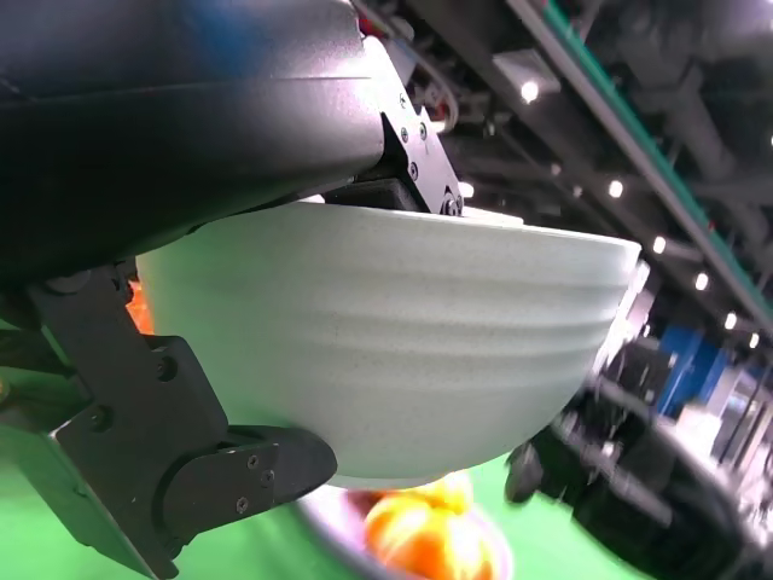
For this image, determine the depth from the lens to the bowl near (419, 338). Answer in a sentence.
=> Relative to the camera, the bowl near (419, 338) sits at a depth of 93mm.
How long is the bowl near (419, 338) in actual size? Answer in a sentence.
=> A ruler laid along the bowl near (419, 338) would read about 106mm.
